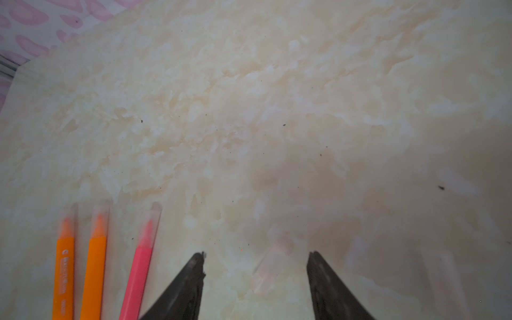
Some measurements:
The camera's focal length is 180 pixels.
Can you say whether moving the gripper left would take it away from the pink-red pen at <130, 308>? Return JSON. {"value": false}
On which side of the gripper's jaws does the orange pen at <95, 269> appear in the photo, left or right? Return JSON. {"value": "left"}
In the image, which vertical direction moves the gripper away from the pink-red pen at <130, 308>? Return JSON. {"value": "up"}
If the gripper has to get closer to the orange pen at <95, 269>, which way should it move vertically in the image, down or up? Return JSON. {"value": "down"}
